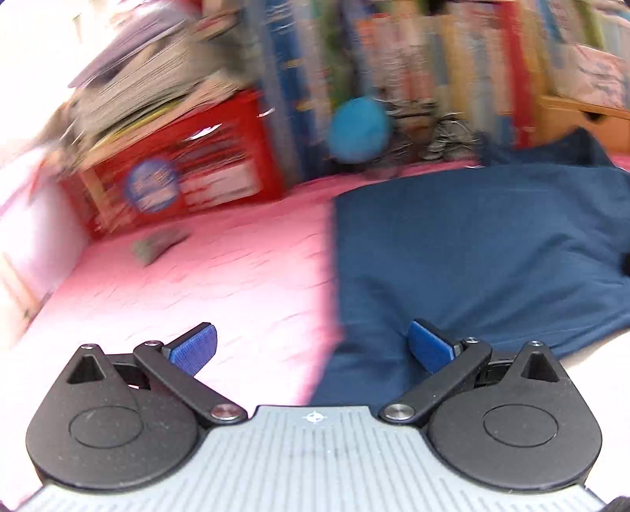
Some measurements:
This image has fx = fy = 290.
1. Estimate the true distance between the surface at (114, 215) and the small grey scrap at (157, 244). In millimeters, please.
188 mm
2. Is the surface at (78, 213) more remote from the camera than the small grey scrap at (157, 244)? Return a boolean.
true
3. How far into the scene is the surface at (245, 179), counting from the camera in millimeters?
Around 359 mm.
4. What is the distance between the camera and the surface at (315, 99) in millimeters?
Approximately 316 mm.
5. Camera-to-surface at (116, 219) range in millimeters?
About 402 mm from the camera.
